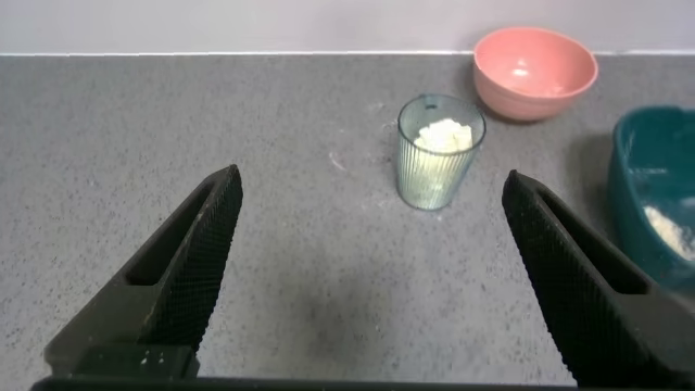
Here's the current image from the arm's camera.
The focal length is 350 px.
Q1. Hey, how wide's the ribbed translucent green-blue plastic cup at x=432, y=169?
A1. approximately 2.8 inches

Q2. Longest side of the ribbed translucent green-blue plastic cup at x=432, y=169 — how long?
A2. approximately 4.9 inches

